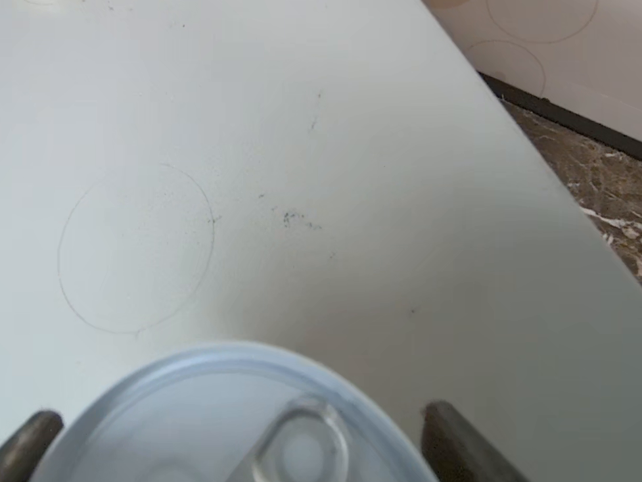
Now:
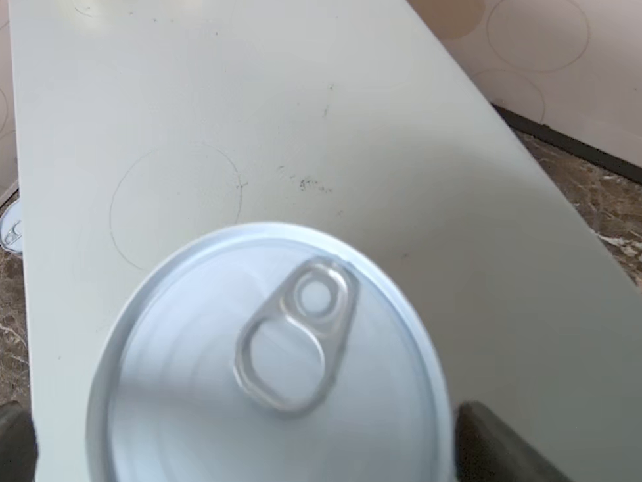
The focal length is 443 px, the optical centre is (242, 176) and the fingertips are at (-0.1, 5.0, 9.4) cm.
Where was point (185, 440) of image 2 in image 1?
out of view
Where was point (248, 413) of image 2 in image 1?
out of view
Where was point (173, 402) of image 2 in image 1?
out of view
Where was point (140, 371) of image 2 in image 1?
out of view
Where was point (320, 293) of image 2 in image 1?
[309, 454]
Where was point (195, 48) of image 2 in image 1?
[159, 43]
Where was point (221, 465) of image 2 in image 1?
out of view
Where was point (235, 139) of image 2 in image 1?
[205, 160]
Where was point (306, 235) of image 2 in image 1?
[291, 359]
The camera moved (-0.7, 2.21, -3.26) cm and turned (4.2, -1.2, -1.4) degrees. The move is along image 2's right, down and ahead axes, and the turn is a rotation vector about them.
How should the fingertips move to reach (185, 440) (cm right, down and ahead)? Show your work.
Same point in image 1: out of view, so can't triangulate
Estimated depth ≈ 9.2 cm
Right of the camera ≈ -1.2 cm
Down from the camera ≈ 5.1 cm
Offset = (right, down, depth) − fingertips = (-1.2, 5.1, 9.2) − (-0.1, 5.0, 9.4) = (-1.1, 0.1, -0.2) cm
If I closed now, would that point be between the fingertips? yes
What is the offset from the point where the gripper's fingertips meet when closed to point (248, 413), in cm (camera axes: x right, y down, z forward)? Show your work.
Same point in image 1: out of view, so can't triangulate
Estimated depth ≈ 9.2 cm
Right of the camera ≈ 0.1 cm
Down from the camera ≈ 4.6 cm
Offset = (right, down, depth) − fingertips = (0.1, 4.6, 9.2) − (-0.1, 5.0, 9.4) = (0.2, -0.4, -0.2) cm
If I closed now, would that point be between the fingertips? yes
